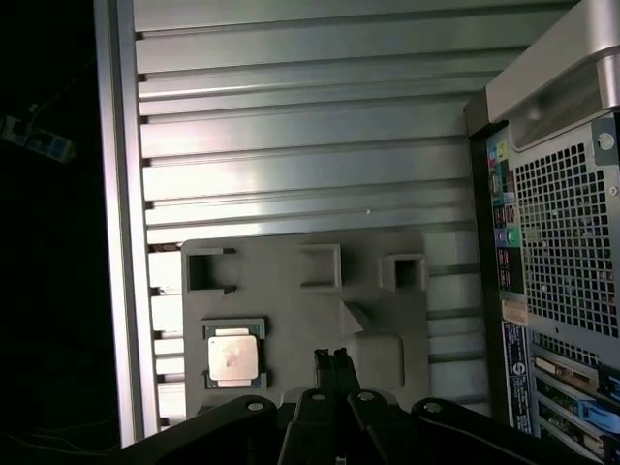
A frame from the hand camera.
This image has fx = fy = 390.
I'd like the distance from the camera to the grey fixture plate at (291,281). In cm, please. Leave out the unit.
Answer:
34.2
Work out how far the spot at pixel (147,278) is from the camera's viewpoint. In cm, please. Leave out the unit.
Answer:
35.2
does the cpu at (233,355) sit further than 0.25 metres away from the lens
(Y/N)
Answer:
Y
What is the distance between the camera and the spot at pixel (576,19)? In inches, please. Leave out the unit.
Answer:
7.7
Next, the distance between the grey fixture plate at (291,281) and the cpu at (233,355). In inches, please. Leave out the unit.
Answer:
3.1
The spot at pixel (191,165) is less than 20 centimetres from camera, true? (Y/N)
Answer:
N
